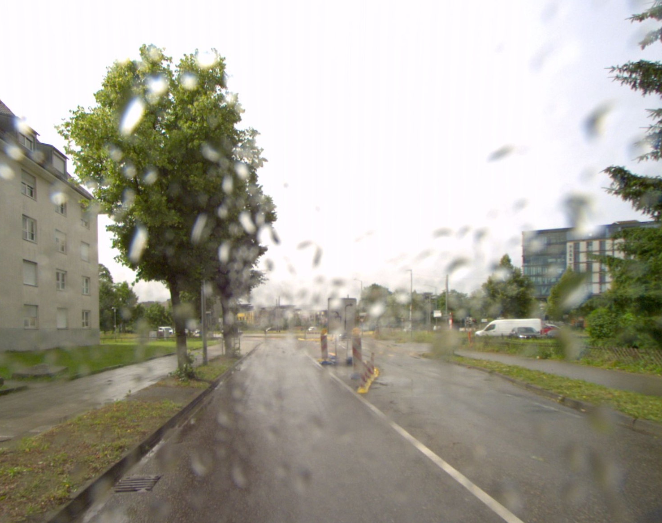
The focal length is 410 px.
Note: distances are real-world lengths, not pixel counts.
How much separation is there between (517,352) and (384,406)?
14.4m

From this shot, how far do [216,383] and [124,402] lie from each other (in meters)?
3.89

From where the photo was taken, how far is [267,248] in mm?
20986

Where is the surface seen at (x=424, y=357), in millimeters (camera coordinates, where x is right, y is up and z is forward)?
(4728, -5106, 21681)

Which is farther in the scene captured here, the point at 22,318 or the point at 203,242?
the point at 22,318

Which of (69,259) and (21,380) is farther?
(69,259)

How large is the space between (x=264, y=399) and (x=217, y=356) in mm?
15199

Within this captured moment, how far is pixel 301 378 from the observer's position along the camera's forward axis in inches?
526

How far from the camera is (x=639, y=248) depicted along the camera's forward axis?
1682 centimetres

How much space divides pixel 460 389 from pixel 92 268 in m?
30.8

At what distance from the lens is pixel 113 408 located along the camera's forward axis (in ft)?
23.5

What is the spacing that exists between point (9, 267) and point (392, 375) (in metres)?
21.7

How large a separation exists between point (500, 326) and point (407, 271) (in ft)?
52.0

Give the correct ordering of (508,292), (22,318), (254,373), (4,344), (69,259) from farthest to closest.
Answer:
(508,292), (69,259), (22,318), (4,344), (254,373)

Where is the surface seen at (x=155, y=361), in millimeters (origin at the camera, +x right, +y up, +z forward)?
(-8371, -4672, 17871)

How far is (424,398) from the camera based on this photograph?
945 cm

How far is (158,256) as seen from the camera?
1056cm

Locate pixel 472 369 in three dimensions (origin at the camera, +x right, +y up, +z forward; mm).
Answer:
(5158, -4119, 15682)

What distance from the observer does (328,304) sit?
1803 cm

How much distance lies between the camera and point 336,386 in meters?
11.3

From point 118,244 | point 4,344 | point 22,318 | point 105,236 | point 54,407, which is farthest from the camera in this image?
point 22,318

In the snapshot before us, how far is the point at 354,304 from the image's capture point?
18143 millimetres

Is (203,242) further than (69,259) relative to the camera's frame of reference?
No
